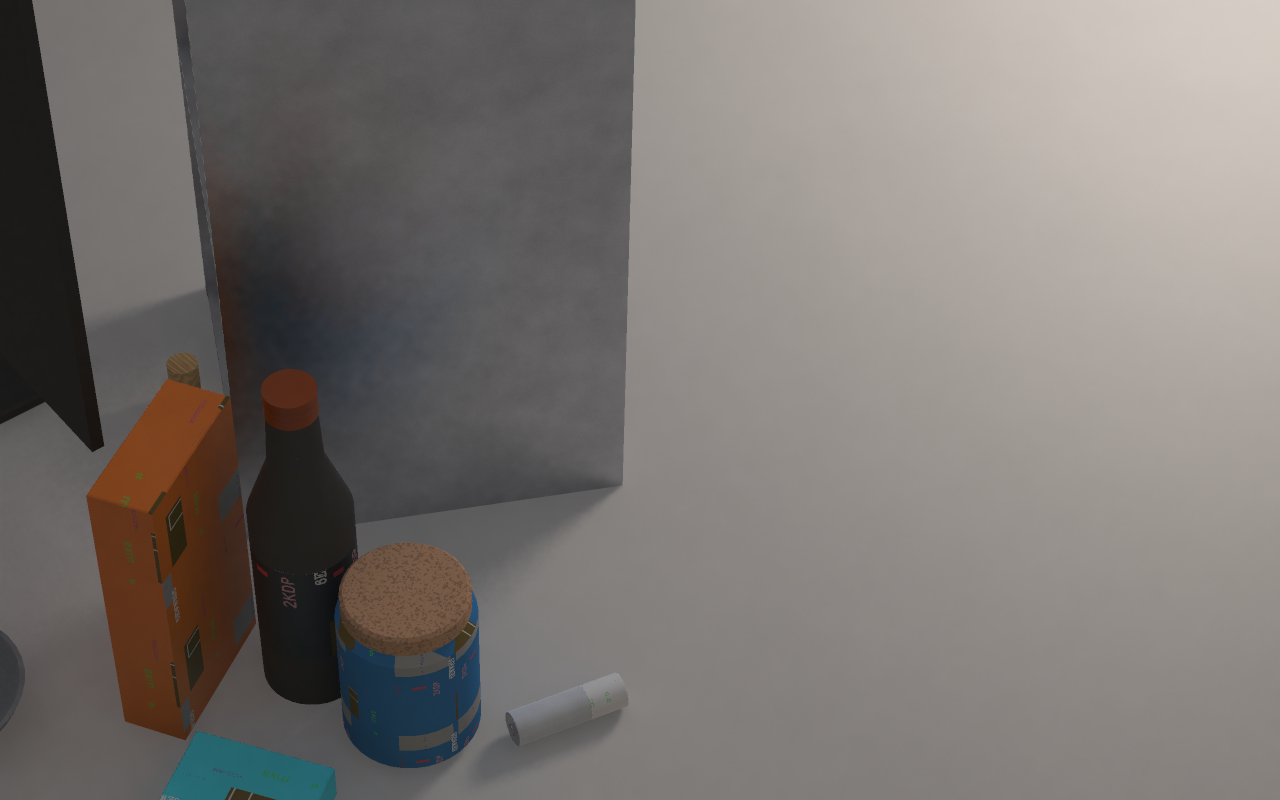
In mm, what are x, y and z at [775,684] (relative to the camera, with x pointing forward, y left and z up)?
(1655, -80, -168)

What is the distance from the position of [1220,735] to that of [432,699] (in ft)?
1.52

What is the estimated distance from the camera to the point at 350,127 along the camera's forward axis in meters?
1.52

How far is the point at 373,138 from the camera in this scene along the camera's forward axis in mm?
1525

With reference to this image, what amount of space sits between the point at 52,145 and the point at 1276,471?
0.81 m

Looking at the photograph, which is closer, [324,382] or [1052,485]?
[324,382]

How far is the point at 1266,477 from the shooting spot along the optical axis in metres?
1.78

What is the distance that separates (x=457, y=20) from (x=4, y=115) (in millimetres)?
241

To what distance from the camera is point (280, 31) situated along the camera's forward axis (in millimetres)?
1462

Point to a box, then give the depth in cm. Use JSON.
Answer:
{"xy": [173, 557], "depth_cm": 152.3}

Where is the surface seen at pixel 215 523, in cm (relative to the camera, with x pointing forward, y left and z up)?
(157.1, 23.8, -6.9)

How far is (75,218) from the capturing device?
6.343ft

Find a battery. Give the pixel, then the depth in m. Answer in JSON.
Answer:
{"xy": [566, 709], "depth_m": 1.614}

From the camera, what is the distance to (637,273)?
1.91m

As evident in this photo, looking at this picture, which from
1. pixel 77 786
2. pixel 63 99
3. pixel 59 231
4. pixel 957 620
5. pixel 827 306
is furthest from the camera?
pixel 63 99

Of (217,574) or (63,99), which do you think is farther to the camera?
(63,99)

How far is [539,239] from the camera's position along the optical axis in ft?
5.26

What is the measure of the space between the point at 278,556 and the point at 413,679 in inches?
3.98

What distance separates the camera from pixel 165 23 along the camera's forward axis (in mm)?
2091
